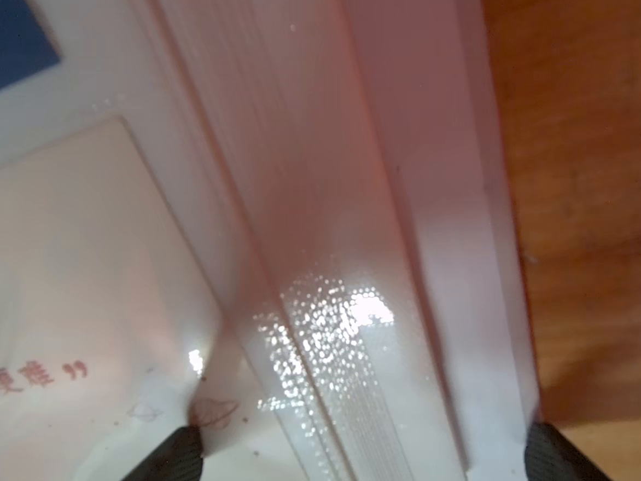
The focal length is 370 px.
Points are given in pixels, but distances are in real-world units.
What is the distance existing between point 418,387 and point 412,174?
0.053 meters

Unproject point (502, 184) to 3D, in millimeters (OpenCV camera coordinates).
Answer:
(37, -11, 70)

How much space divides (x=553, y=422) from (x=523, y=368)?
20 millimetres

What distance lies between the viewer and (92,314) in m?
0.099

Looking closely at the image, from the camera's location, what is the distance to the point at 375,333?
0.091 meters

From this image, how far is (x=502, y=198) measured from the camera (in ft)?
0.235

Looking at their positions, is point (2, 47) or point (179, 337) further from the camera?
point (179, 337)

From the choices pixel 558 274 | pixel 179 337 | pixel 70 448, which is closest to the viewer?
pixel 558 274

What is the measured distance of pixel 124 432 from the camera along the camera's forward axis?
0.117 metres

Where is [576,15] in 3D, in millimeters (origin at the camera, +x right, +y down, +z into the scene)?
(43, -35, 56)

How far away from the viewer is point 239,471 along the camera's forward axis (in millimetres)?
119

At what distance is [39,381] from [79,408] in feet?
0.041

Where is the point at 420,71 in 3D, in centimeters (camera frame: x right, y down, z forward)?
(1.9, -2.9, 6.7)

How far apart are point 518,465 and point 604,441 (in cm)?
2.4

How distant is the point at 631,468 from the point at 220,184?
4.99 inches

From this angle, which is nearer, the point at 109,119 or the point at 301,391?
the point at 109,119

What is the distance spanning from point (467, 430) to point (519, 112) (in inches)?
3.21

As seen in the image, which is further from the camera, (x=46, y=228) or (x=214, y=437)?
(x=214, y=437)

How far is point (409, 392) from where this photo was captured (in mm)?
96

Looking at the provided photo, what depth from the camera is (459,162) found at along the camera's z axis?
71mm

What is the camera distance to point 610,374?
8.1 centimetres

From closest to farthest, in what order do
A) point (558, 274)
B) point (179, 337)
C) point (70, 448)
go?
1. point (558, 274)
2. point (179, 337)
3. point (70, 448)

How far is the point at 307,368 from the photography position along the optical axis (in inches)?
3.88
